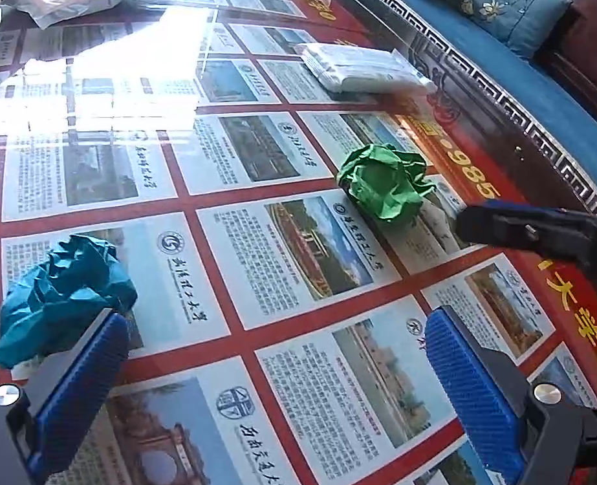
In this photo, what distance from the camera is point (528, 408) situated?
7.2 cm

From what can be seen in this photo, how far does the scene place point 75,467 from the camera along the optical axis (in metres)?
0.114

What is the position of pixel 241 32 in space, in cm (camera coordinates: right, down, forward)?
(-5.8, -21.8, 37.2)

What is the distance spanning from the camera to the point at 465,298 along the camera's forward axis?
0.233m

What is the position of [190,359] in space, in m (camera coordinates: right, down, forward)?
(-0.045, 0.050, 0.159)

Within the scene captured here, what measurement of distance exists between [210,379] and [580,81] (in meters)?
1.562

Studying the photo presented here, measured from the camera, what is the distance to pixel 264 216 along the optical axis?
223mm

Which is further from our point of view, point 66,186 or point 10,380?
point 66,186

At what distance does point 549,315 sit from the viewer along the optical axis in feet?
0.817

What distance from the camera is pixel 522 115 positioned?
2.665 ft

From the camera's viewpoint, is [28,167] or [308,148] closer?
[28,167]

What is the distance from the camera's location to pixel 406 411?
17.4 centimetres

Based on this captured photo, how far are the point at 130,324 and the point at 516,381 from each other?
146mm

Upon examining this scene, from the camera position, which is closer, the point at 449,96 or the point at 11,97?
the point at 11,97

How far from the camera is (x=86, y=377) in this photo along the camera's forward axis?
0.280ft

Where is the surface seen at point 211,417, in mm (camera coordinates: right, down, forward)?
(-34, 71, 147)

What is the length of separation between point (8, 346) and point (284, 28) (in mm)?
425

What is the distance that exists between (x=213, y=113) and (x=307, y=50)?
151 millimetres

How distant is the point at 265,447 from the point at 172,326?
0.065 metres

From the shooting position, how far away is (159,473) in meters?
0.126

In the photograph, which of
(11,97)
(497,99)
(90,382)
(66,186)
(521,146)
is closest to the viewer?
(90,382)

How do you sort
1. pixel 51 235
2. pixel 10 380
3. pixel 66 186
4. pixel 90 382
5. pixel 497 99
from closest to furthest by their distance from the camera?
pixel 90 382 < pixel 10 380 < pixel 51 235 < pixel 66 186 < pixel 497 99

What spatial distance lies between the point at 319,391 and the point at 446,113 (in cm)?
34.3
